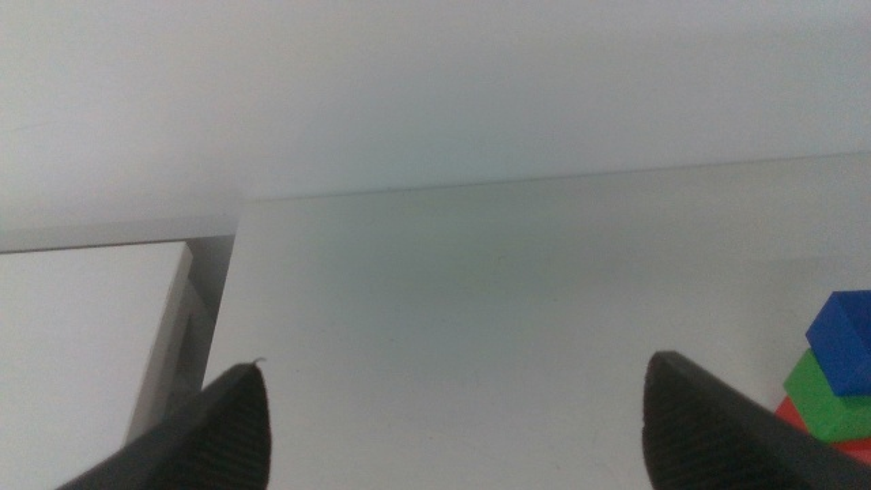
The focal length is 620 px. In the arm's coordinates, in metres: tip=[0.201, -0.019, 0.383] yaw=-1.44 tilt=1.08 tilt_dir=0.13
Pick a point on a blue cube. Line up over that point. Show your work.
Blue cube: at (839, 332)
Going straight down, the gripper lands: below the picture
Error right in the picture ≈ 0.259 m
Error up in the picture ≈ 0.167 m
Picture right, in the arm's axes = (cos(yaw), sin(yaw)) = (cos(-1.44), sin(-1.44)) = (0.130, -0.991)
Picture up, in the arm's axes = (-sin(yaw), cos(yaw)) = (0.991, 0.130)
Move = error right * picture right + error up * picture up = 0.259 * (0.130, -0.991) + 0.167 * (0.991, 0.130) = (0.199, -0.235) m
Target = tip + move = (0.201, -0.019) + (0.199, -0.235) = (0.400, -0.254) m
Distance to move = sqrt(0.199^2 + (-0.235)^2) = 0.308 m
Lined up already (within 0.02 m)? 0.308 >= 0.02, so no
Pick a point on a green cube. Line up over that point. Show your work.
Green cube: at (836, 415)
Going straight down, the gripper lands: below the picture
Error right in the picture ≈ 0.262 m
Error up in the picture ≈ 0.130 m
Picture right, in the arm's axes = (cos(yaw), sin(yaw)) = (cos(-1.44), sin(-1.44)) = (0.130, -0.991)
Picture up, in the arm's axes = (-sin(yaw), cos(yaw)) = (0.991, 0.130)
Move = error right * picture right + error up * picture up = 0.262 * (0.130, -0.991) + 0.130 * (0.991, 0.130) = (0.163, -0.243) m
Target = tip + move = (0.201, -0.019) + (0.163, -0.243) = (0.364, -0.262) m
Distance to move = sqrt(0.163^2 + (-0.243)^2) = 0.293 m
Lined up already (within 0.02 m)? 0.293 >= 0.02, so no
